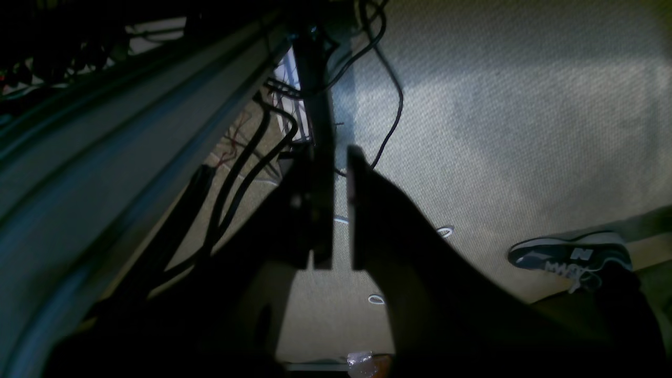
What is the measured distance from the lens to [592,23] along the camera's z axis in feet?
0.580

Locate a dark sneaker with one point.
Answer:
(569, 258)
